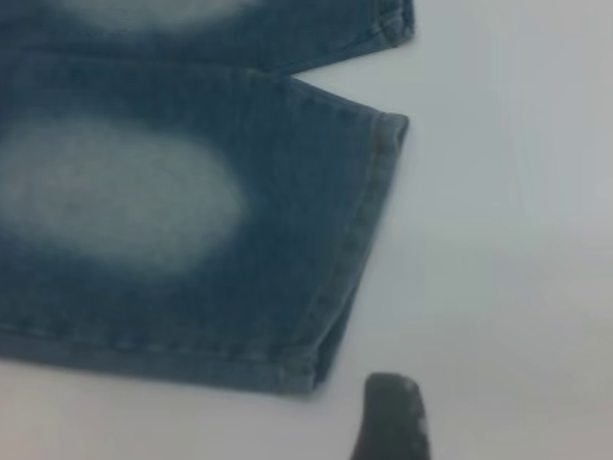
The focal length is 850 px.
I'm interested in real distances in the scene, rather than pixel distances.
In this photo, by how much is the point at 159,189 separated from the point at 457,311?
0.638 feet

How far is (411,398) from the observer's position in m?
0.427

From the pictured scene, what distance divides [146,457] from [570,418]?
0.205m

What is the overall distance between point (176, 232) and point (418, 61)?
0.193 meters

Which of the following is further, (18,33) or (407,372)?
(18,33)

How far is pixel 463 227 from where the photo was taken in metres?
0.477

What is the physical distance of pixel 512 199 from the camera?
0.482m

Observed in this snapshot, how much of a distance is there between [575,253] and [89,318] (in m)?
0.265

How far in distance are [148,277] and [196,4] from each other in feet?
0.738

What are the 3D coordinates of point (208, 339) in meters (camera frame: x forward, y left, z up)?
(0.457, 0.052, -0.058)

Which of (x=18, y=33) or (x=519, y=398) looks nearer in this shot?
(x=519, y=398)

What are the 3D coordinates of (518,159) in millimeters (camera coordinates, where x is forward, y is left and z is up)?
(497, -123, 41)

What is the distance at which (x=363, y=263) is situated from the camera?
471 mm

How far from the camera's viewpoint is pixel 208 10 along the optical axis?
60.3cm

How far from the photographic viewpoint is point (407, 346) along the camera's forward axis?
44.1 centimetres

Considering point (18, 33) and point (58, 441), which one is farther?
point (18, 33)

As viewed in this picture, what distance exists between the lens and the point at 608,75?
1.720 feet

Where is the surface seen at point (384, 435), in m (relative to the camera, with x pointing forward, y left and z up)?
(0.110, -0.010, -0.026)

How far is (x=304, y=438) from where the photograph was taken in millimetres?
422

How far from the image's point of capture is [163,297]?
1.561ft

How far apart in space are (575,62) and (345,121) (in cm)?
14.8
